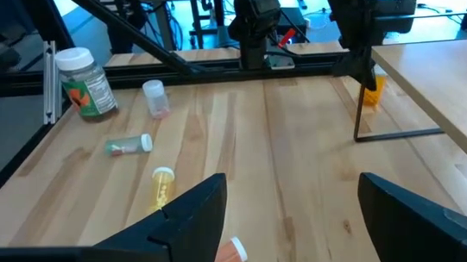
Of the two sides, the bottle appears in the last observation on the left.
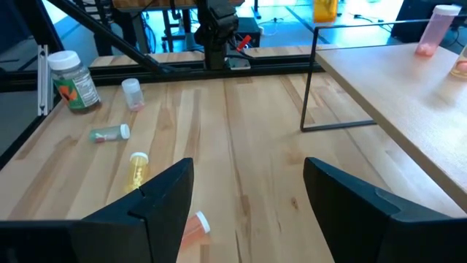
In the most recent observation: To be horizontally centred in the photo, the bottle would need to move right.
